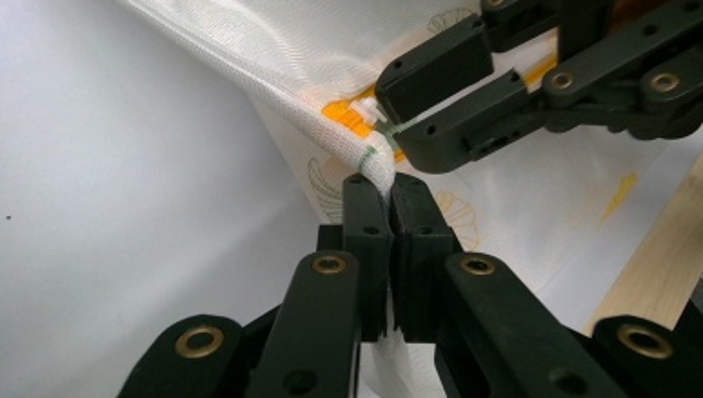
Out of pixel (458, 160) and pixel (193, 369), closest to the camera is pixel (193, 369).
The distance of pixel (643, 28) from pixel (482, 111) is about 2.0 in.
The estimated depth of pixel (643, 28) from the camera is 4.5 in.
